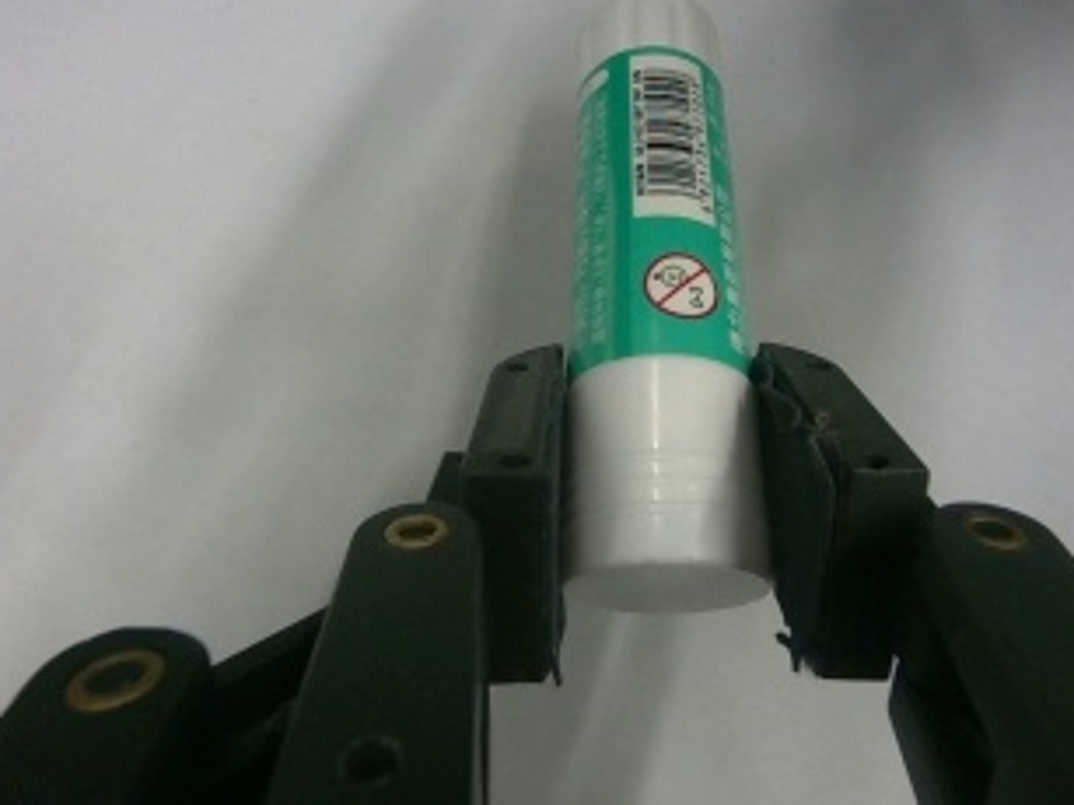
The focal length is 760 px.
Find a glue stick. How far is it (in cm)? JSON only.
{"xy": [666, 533], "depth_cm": 7.2}
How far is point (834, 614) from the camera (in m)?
0.072
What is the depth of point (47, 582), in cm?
13.7
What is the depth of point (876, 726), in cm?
13.9
